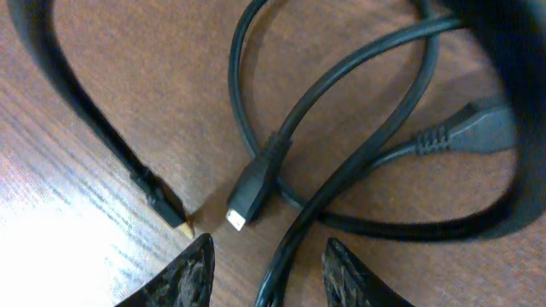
[request] To keep clear of the gold-tipped plug near (166, 205), should the operator jog the gripper to the left or right, as seen in the camera image?
[reply] right
[request] As a diptych made by cutting this image in two, which panel omits the gold-tipped plug near (166, 205), right or left?
[reply] right
